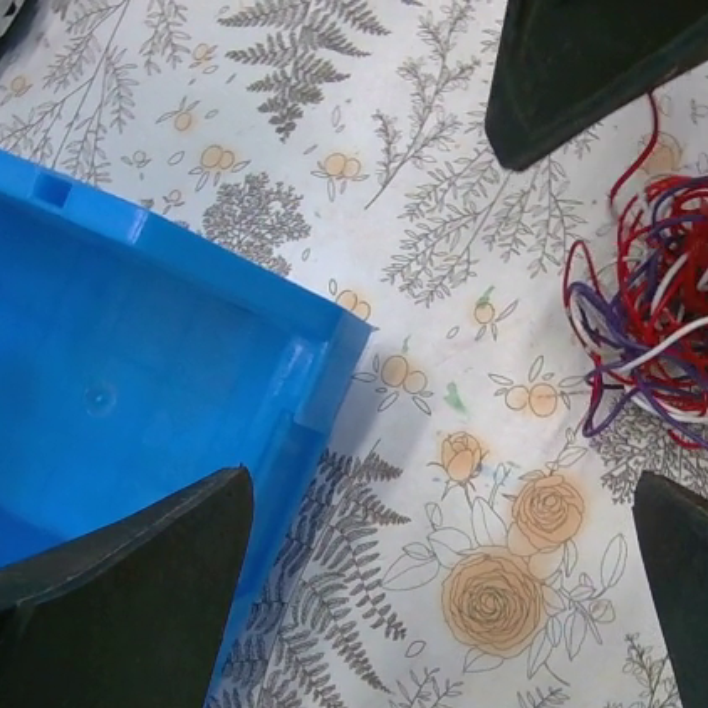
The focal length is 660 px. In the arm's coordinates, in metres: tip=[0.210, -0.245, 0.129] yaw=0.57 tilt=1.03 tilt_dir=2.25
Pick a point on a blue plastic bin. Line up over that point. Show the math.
Blue plastic bin: pixel (114, 359)
Going straight down, the gripper lands at: (497, 494)
Error right in the picture ≈ -0.171 m
Error up in the picture ≈ 0.058 m
Picture right, in the arm's axes = (cos(yaw), sin(yaw)) = (cos(0.57), sin(0.57)) = (0.842, 0.540)
Picture up, in the arm's axes = (-sin(yaw), cos(yaw)) = (-0.540, 0.842)
Move = error right × picture right + error up × picture up = -0.171 × (0.842, 0.540) + 0.058 × (-0.540, 0.842) = (-0.175, -0.044) m
Target = tip + move = (0.210, -0.245) + (-0.175, -0.044) = (0.035, -0.289) m
Length of the move = √((-0.175)² + (-0.044)²) = 0.180 m
Lined up already (within 0.02 m)? 0.180 ≥ 0.02, so no
